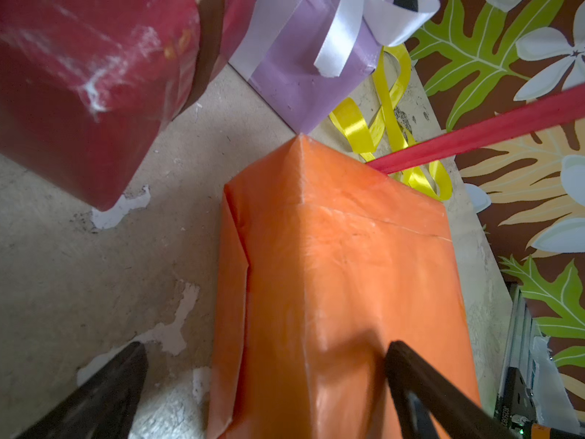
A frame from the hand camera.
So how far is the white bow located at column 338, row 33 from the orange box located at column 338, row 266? About 12.8 cm apart.
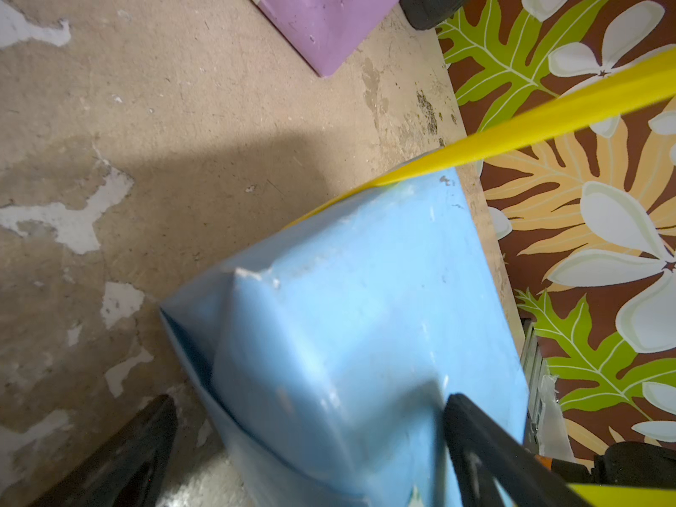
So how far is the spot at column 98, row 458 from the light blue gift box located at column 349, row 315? About 6.8 cm apart.
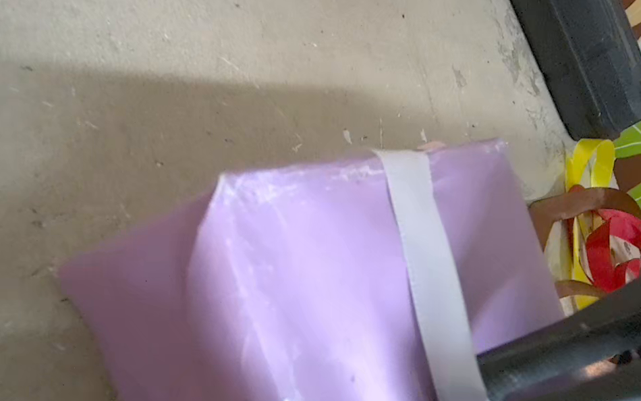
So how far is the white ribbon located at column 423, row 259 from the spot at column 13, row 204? About 11.3 cm apart.
